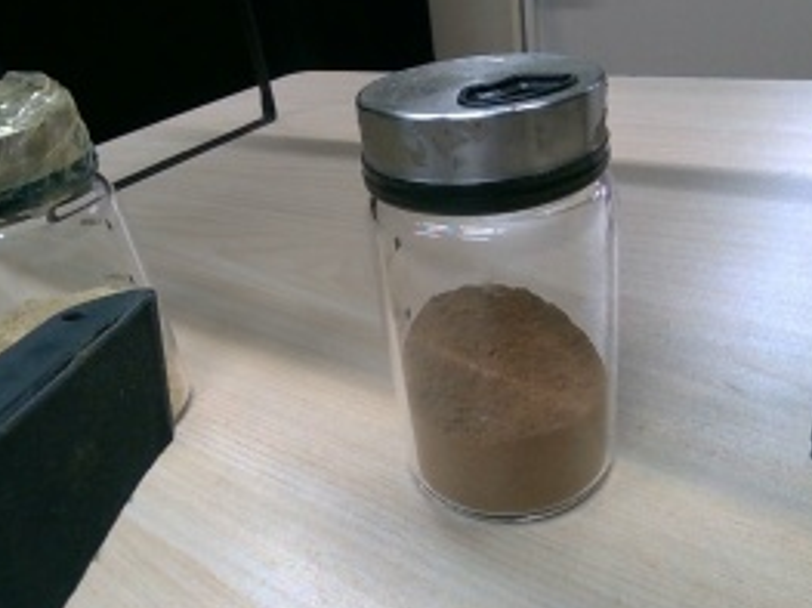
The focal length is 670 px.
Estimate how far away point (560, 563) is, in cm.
16.2
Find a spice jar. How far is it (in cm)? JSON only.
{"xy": [483, 124], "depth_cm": 12.7}
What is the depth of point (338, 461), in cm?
20.3
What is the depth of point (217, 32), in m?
1.346
